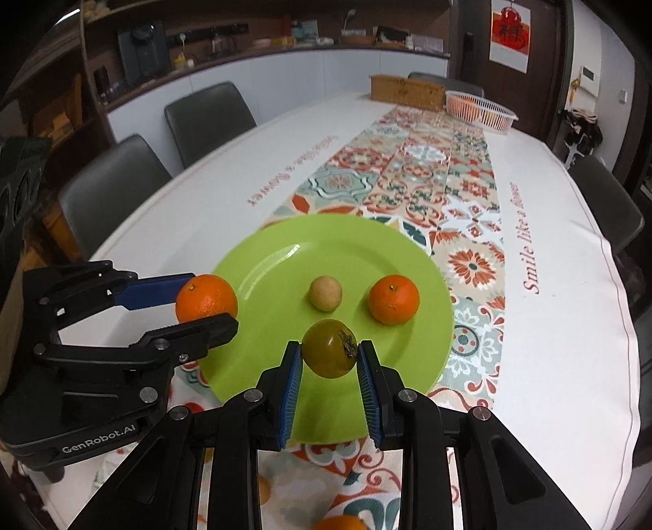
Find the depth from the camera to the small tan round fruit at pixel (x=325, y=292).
20.2 cm
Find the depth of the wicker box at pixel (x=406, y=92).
64.5 cm
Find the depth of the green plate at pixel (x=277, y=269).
24.5 cm
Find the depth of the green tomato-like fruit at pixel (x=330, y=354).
11.2 cm
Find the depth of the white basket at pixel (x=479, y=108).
54.7 cm
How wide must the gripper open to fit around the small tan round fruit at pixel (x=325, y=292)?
2.9 cm
